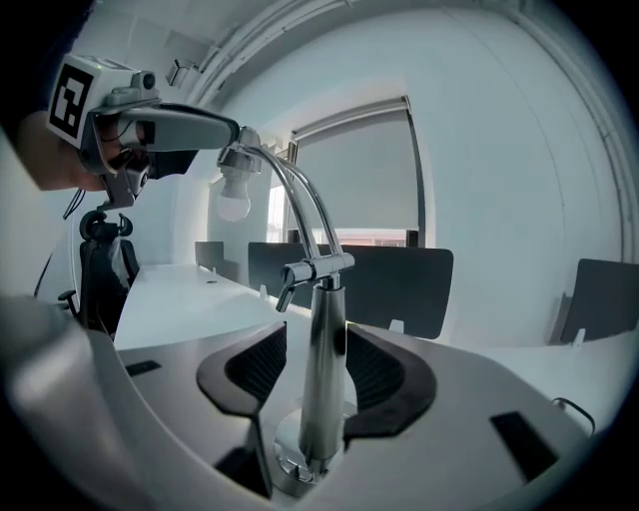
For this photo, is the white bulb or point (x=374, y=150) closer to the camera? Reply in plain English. Checking the white bulb against point (x=374, y=150), the one with less depth is the white bulb.
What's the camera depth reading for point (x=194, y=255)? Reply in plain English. Relative to the camera, point (x=194, y=255) sits at a depth of 152.8 cm.
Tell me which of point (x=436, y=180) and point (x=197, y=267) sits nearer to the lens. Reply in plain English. Between point (x=436, y=180) and point (x=197, y=267), the one more in the foreground is point (x=436, y=180).
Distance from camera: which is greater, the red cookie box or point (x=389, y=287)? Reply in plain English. I can't see the red cookie box here.
